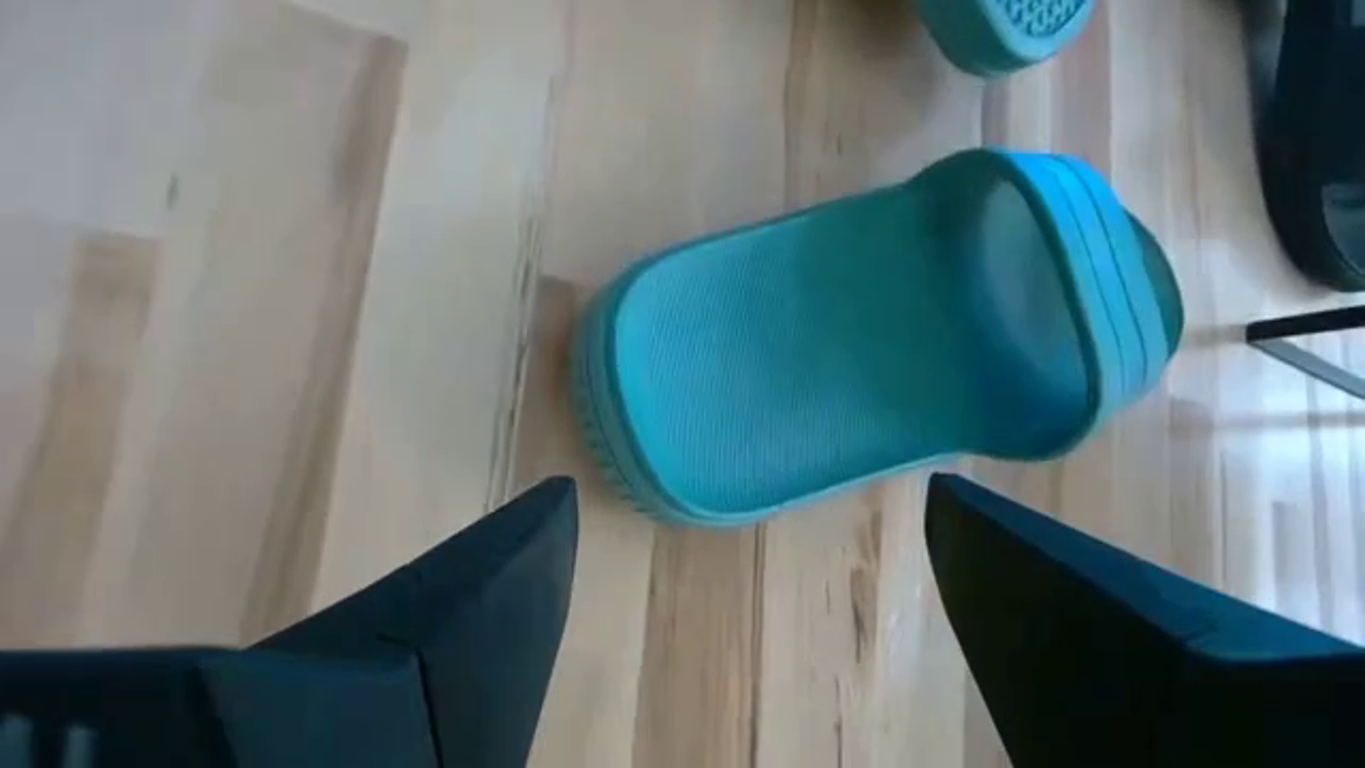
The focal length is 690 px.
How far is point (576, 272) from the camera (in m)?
0.206
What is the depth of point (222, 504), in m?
0.161
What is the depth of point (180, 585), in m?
0.156
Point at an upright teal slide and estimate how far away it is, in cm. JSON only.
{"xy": [854, 344], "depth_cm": 21.8}
